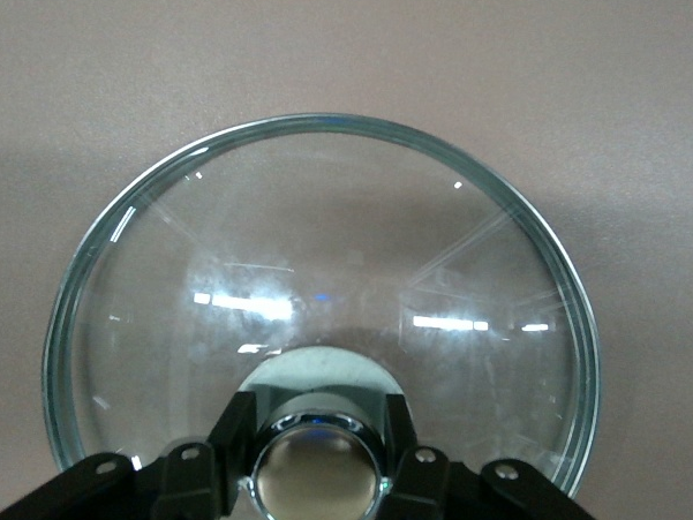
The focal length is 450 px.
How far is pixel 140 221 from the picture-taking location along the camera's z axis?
186 mm

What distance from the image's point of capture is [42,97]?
186 mm

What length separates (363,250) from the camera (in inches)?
7.29

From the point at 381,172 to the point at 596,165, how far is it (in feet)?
0.302

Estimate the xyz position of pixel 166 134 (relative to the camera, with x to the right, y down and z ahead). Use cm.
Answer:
(-7.6, -5.3, 18.8)

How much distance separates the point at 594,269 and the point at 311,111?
0.458 ft

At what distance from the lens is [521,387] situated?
0.194m

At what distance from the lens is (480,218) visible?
7.26 inches

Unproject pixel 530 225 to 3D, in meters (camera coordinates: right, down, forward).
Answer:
(0.077, -0.014, 0.185)

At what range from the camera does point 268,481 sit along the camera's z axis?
0.444 ft

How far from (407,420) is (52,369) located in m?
0.154

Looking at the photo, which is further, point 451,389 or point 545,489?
point 451,389

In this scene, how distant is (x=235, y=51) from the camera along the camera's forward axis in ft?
0.599

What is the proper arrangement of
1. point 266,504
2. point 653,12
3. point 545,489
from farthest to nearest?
point 653,12 → point 266,504 → point 545,489

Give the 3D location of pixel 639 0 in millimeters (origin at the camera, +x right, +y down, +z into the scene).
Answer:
(117, -103, 178)

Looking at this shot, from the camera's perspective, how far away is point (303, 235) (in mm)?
184

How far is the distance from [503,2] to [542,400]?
0.550 ft

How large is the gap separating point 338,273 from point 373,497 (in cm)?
8.5

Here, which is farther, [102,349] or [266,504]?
[102,349]

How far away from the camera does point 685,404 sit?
0.203 metres

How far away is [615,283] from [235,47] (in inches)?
7.50

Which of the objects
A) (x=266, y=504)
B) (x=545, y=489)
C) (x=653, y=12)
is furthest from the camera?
(x=653, y=12)

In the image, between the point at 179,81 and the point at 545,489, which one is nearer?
the point at 545,489
